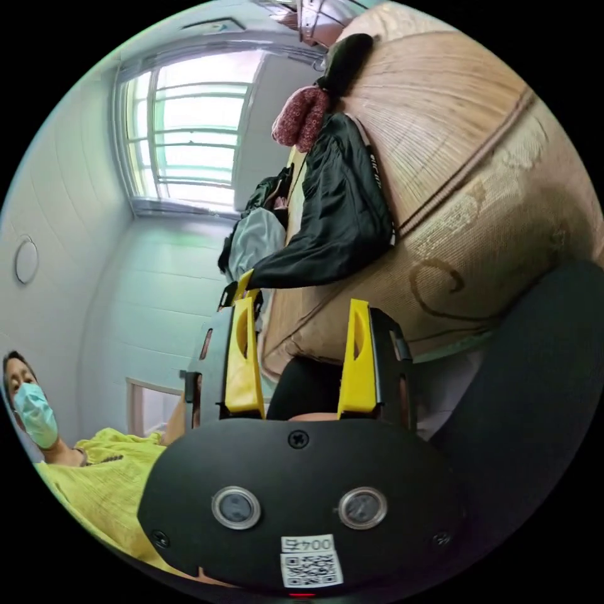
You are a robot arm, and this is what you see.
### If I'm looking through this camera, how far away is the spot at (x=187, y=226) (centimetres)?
I'd say 247.1 centimeters.

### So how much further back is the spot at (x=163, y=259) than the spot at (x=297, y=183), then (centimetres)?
145.0 centimeters behind.

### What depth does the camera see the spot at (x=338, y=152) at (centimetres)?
Roughly 25.8 centimeters.

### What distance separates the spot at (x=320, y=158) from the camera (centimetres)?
Depth: 36.4 centimeters.

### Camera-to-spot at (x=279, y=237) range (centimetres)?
It's about 80.9 centimeters away.

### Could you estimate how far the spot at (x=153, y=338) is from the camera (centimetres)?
Its depth is about 181.4 centimeters.

